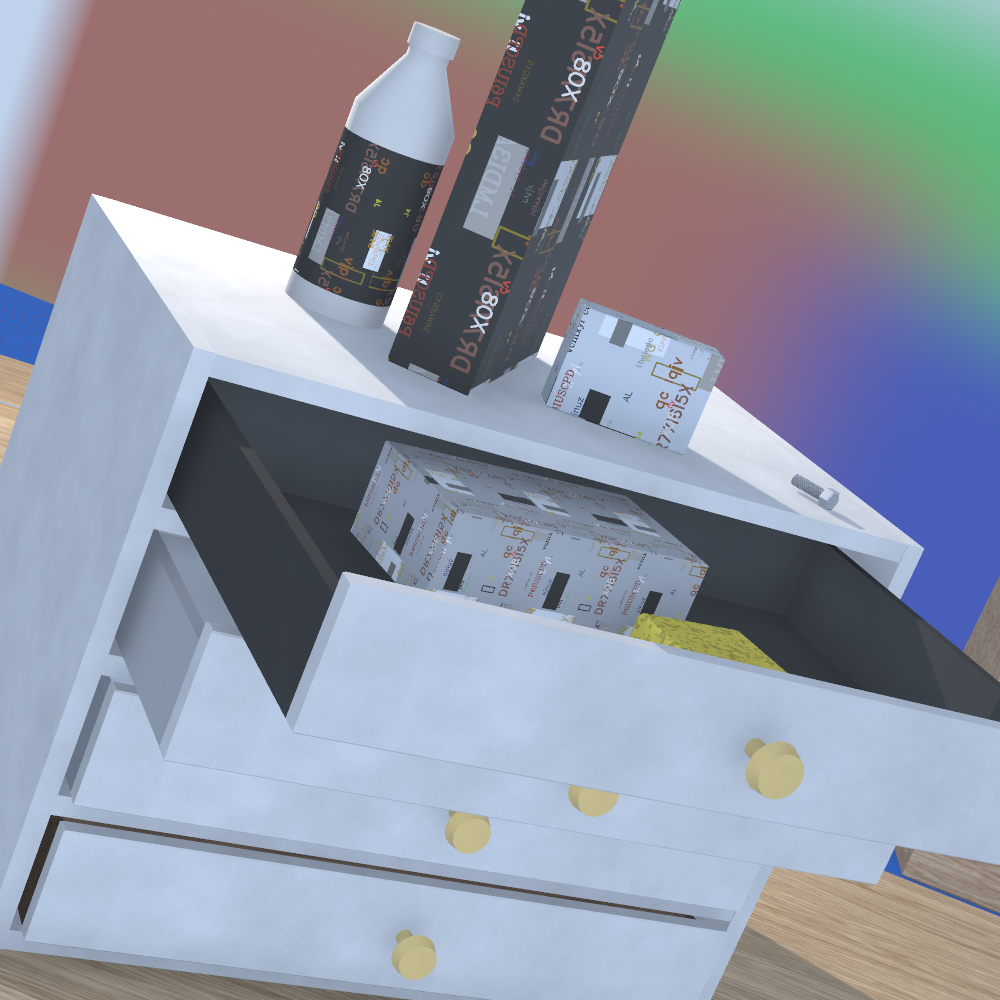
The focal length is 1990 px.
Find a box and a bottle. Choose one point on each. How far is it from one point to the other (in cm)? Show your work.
Box: pixel (522, 541), depth ~ 106.9 cm
Bottle: pixel (379, 186), depth ~ 120.3 cm
Offset in the image plane ~ 22.8 cm
Depth offset = 120.3 - 106.9 = 13.4 cm
Straight-line distance = sqrt(offset in the image plane**2 + depth offset**2) = sqrt(22.8**2 + 13.4**2) = 26.4 cm
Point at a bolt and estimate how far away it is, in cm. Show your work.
Pixel: (817, 492)
Opposite edges: (793, 477), (836, 503)
Size in pixels = sqrt((836 - 793)**2 + (503 - 477)**2) = 50 px
Actual size ~ 3.3 cm
Distance from the camera = focal length * actual size / size in pixels = 1990 * 3.3 / 50 = 131.3 cm
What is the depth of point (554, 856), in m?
1.24
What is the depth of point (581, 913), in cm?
126.0
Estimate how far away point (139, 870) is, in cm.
113.3
